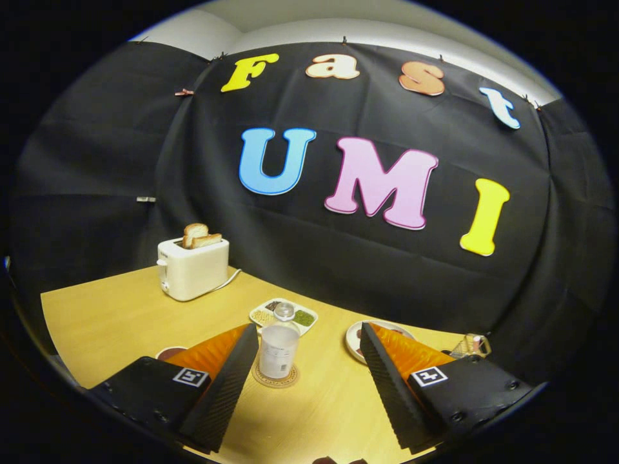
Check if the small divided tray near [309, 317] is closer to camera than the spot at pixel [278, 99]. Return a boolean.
true
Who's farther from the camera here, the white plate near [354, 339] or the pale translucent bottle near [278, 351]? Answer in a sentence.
Given the white plate near [354, 339] and the pale translucent bottle near [278, 351], the farther one from the lens is the white plate.
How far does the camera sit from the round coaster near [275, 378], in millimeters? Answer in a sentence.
The round coaster near [275, 378] has a depth from the camera of 276 mm.
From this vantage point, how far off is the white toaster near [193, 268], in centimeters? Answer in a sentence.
Measured from the camera, the white toaster near [193, 268] is 49.9 cm away.
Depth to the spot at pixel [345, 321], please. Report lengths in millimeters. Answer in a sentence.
From where the picture was taken, the spot at pixel [345, 321] is about 550 mm away.
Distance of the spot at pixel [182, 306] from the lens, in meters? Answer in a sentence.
Seen from the camera, the spot at pixel [182, 306] lies at a depth of 0.463 m.
